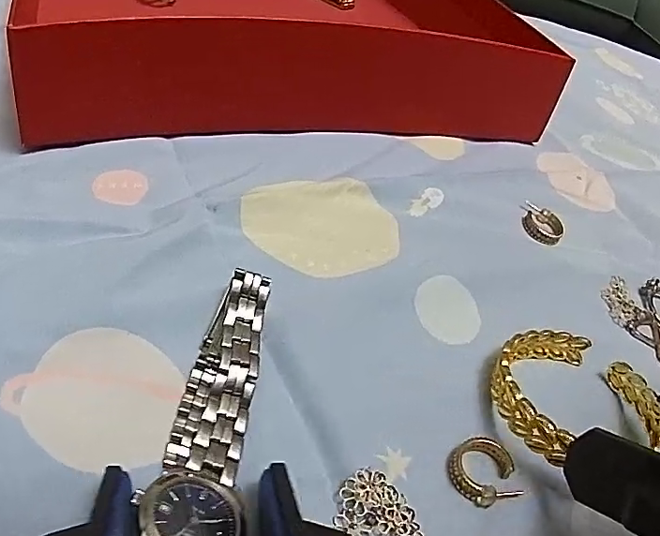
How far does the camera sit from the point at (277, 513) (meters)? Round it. It's about 0.10 m away.
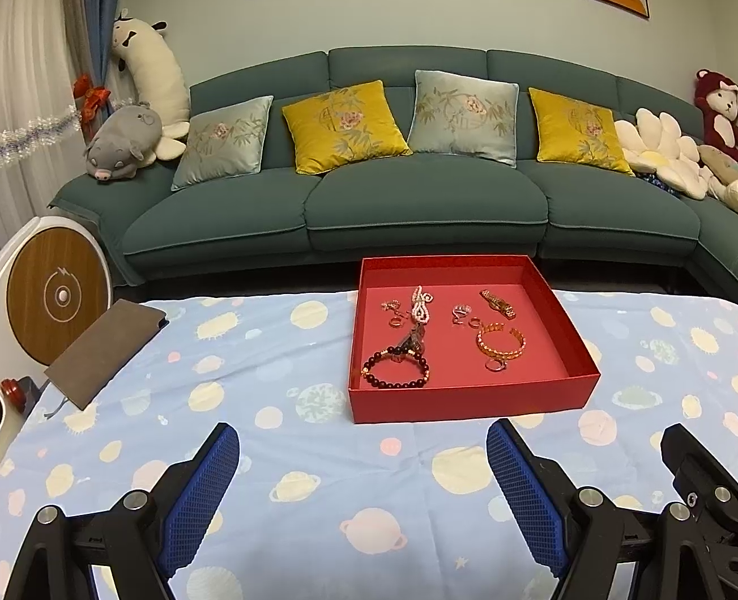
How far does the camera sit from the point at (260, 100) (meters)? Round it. It's about 1.26 m away.
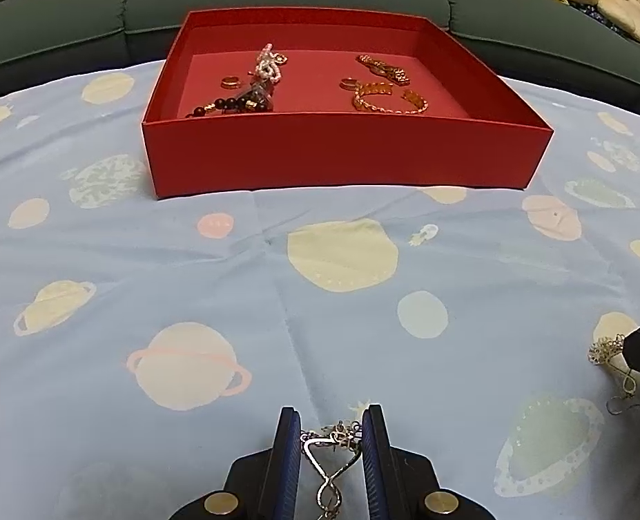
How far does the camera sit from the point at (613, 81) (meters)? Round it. It's about 0.91 m away.
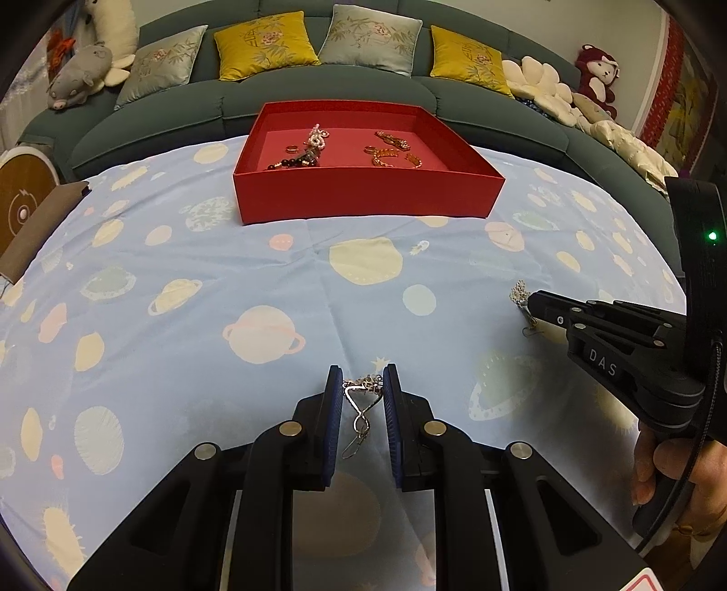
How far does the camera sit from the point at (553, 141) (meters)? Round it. It's about 0.85 m away.
